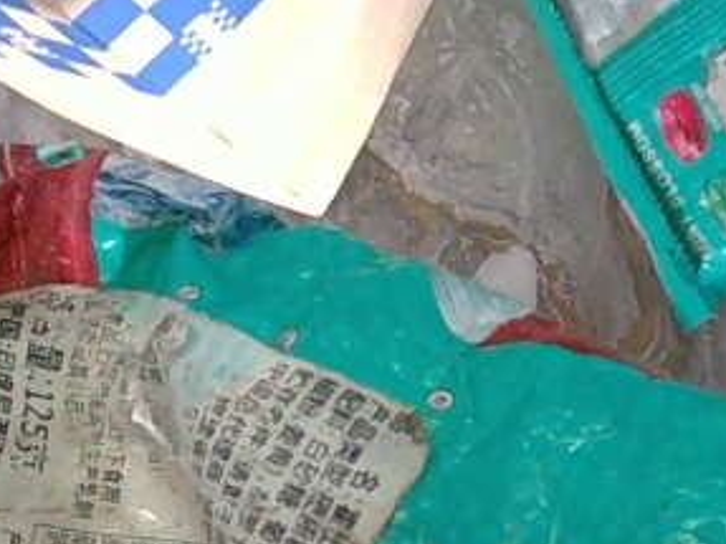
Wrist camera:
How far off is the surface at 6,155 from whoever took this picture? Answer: The camera is 0.103 metres from the surface at 6,155.
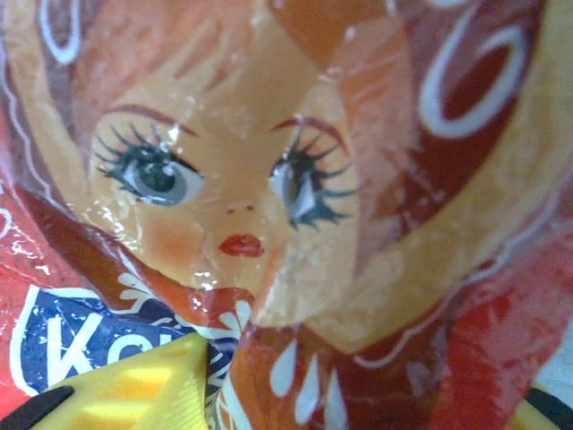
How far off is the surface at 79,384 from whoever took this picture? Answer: The camera is 0.064 metres from the surface at 79,384.
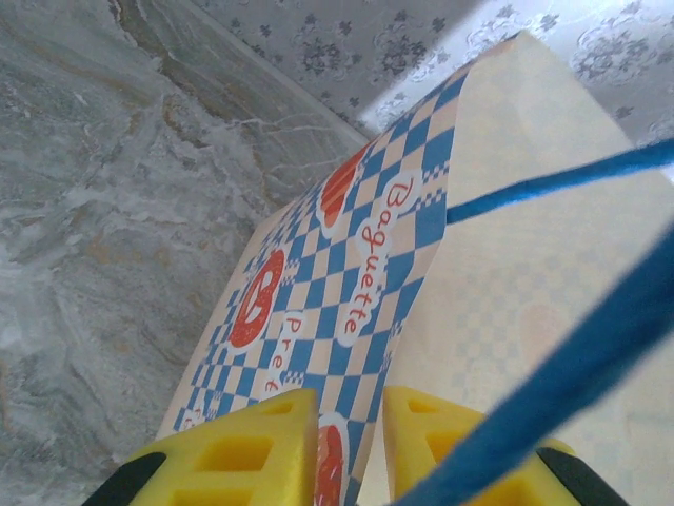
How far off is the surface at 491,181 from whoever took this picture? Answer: The camera is 0.222 metres from the surface at 491,181.
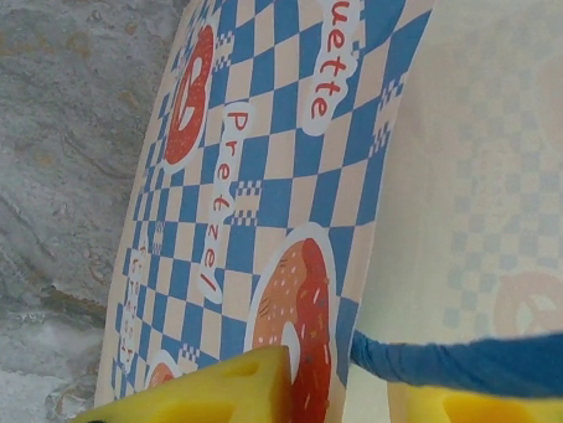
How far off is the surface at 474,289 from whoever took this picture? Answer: The camera is 0.279 metres from the surface at 474,289.
